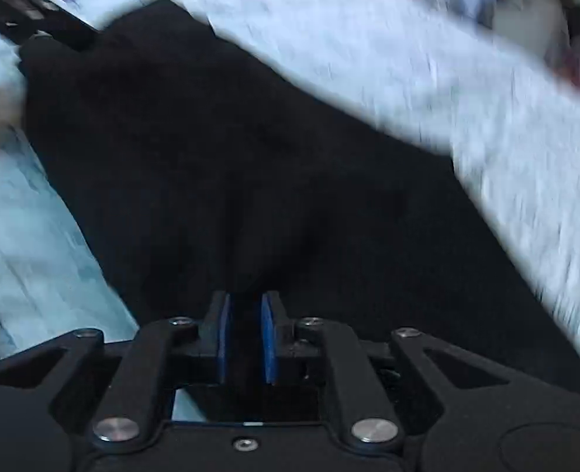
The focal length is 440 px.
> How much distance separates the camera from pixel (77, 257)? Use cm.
~18.4cm
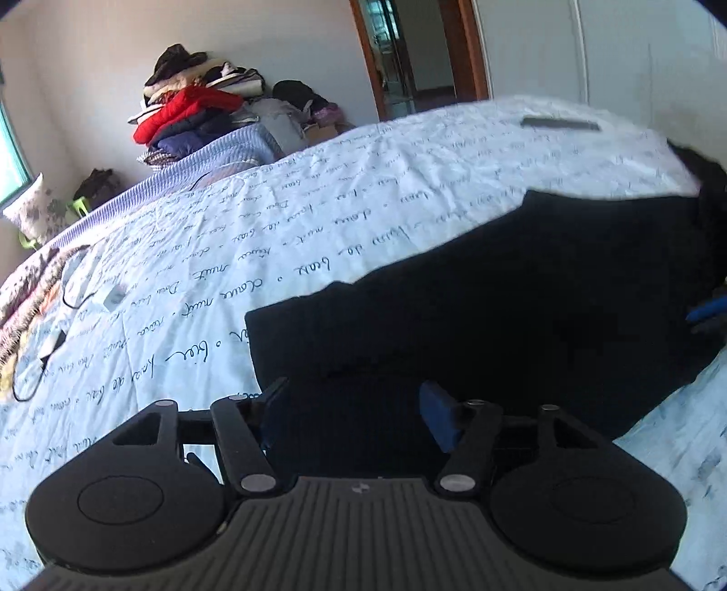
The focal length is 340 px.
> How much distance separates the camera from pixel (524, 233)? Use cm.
~27.4cm
